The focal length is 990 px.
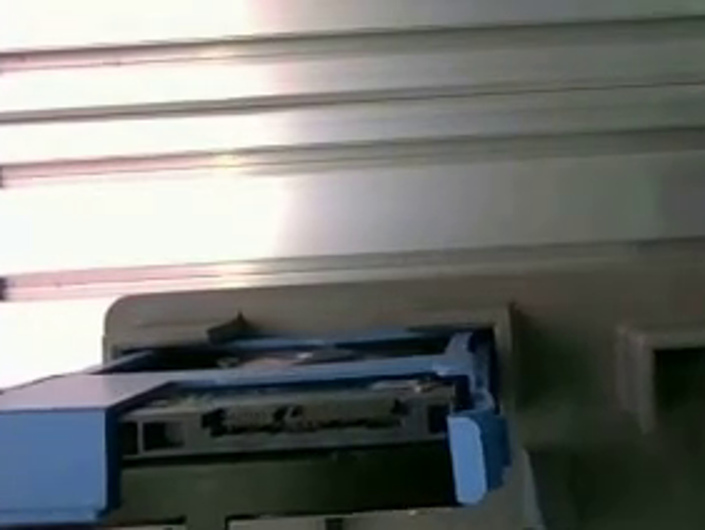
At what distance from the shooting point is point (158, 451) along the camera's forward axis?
0.206 m

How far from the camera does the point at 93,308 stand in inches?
14.51

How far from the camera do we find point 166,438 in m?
0.205

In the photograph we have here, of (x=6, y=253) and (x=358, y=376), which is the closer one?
(x=358, y=376)

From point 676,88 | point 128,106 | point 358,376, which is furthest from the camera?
point 128,106

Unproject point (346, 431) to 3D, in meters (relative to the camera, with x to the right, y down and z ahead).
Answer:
(0.000, 0.032, 0.201)

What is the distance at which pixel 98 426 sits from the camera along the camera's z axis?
7.97 inches

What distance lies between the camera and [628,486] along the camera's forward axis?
1.112 feet

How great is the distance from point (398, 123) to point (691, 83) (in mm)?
106

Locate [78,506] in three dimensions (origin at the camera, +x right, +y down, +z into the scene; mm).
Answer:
(-51, 45, 203)

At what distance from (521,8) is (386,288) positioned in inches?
4.34

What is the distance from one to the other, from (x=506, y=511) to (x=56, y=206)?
7.52 inches

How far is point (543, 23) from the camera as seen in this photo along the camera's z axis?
1.123ft

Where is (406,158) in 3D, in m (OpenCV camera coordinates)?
(0.020, -0.038, 0.352)

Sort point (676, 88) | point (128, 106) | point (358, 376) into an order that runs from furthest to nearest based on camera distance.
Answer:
point (128, 106)
point (676, 88)
point (358, 376)

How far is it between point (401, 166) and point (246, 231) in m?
0.059

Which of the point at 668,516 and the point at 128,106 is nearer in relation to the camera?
the point at 668,516

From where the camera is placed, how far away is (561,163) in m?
0.344

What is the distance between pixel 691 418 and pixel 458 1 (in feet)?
0.553

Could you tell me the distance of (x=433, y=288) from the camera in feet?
1.138

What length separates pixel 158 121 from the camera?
36.4cm

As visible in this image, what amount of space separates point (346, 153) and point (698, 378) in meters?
0.145
